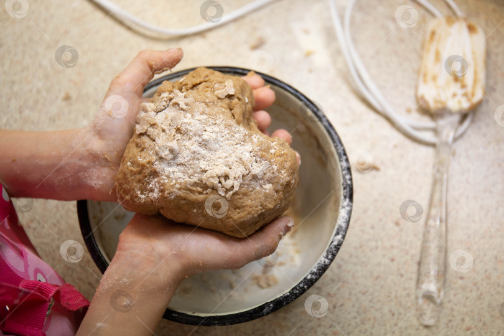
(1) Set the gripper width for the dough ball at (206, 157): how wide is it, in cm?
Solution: 11.5
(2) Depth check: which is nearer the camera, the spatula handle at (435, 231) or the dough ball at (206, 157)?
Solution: dough ball
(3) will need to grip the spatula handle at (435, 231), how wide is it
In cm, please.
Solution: 1.9
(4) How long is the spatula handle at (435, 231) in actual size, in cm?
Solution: 17.8
